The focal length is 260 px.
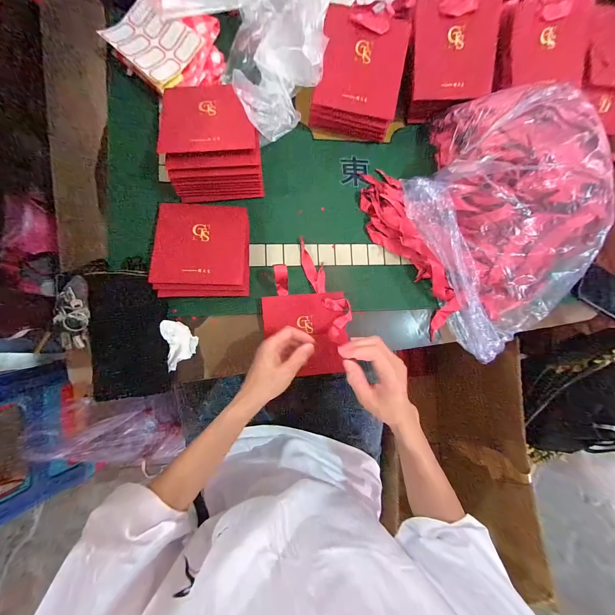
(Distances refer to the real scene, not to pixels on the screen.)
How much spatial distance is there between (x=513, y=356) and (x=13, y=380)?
1130 mm

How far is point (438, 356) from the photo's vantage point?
0.780m

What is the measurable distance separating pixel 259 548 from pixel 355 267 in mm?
407

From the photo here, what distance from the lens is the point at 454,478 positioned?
30.07 inches

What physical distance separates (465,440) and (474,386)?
16.0 centimetres

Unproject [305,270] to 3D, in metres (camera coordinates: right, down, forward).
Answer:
(-0.003, -0.066, 0.454)

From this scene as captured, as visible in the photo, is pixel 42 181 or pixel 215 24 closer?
pixel 42 181

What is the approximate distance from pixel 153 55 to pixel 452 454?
3.739 feet

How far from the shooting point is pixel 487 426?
0.642 metres

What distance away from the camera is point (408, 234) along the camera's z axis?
0.443 metres

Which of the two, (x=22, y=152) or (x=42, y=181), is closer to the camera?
(x=22, y=152)

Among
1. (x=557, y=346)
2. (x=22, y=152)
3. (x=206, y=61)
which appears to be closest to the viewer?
(x=22, y=152)

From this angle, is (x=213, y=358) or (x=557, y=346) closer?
(x=213, y=358)

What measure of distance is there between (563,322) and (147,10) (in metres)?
0.917

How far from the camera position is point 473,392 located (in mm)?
679

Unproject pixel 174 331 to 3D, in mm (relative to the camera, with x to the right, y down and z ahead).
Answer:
(-212, 38, 412)

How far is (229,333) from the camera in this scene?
451mm

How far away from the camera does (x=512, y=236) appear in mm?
405

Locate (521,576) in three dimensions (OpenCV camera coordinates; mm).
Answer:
(512, 644, 619)

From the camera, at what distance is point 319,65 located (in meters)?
0.369

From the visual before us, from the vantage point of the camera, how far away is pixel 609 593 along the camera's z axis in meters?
0.932

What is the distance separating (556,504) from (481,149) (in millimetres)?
1302

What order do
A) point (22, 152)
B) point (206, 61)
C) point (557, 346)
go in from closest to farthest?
point (22, 152) < point (206, 61) < point (557, 346)
